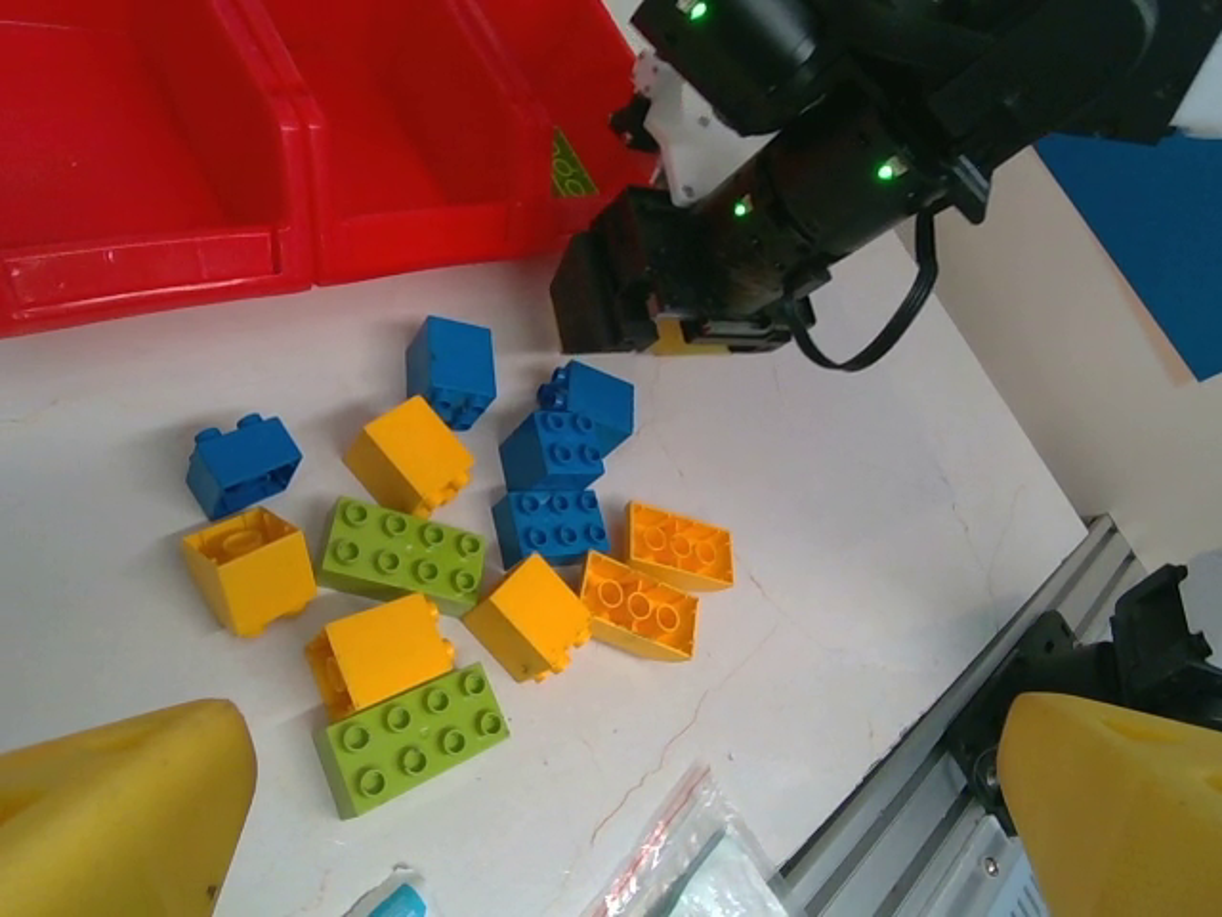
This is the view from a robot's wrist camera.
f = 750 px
Planning a pinch grasp on the blue brick at pixel (243,467): how wide is it? Reply in plain English.

3.9 centimetres or so.

Give your best guess for how wide the green lego at pixel (379,753) is. Reply in plain English.

3.0 centimetres or so.

is the yellow lego at pixel (249,562) thinner than 5 centimetres across

yes

